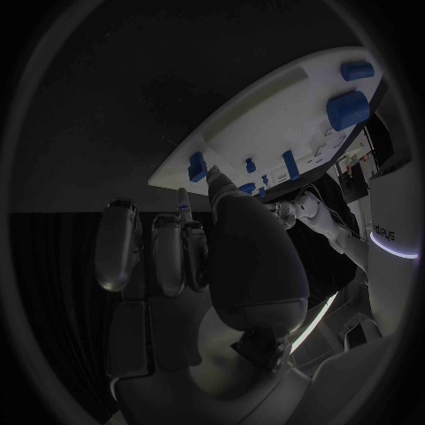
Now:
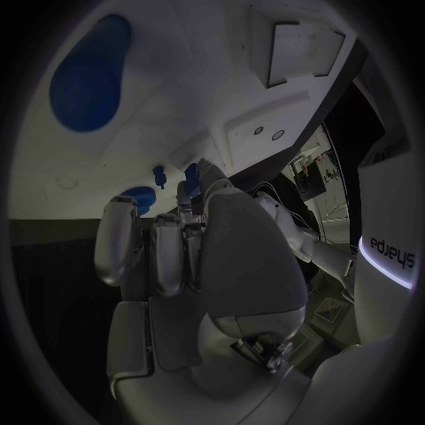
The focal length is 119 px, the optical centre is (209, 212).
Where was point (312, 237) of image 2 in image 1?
[346, 232]
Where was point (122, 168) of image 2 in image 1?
[254, 175]
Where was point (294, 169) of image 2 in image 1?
[338, 169]
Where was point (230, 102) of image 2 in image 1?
[300, 155]
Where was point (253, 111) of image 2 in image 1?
[308, 155]
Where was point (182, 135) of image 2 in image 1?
[281, 165]
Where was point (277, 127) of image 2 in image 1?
[318, 158]
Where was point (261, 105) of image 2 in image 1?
[311, 153]
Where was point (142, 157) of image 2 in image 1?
[264, 171]
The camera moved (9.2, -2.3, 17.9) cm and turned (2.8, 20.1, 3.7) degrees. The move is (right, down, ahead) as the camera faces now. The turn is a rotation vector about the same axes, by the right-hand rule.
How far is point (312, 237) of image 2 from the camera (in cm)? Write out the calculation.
In image 1: (346, 232)
Lens distortion: too large to triangulate
Depth by eye ≈ 39.9 cm
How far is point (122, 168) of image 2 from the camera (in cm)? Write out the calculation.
In image 1: (254, 175)
Lens distortion: too large to triangulate
Depth by eye ≈ 9.8 cm
